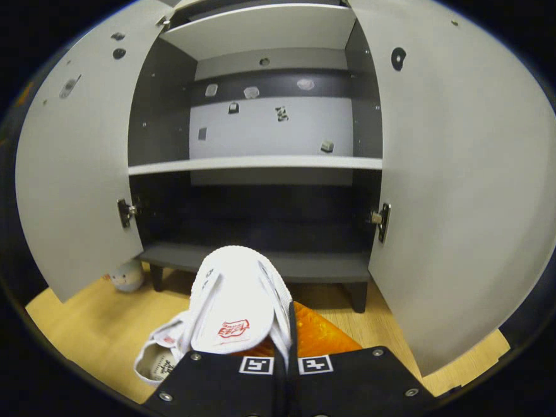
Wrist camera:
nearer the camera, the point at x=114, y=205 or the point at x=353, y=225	the point at x=114, y=205
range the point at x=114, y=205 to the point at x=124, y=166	91 mm
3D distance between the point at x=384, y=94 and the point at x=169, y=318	604 mm
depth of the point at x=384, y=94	218 mm
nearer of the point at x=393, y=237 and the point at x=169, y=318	the point at x=393, y=237
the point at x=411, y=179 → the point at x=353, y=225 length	328 mm
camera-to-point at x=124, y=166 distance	308 mm
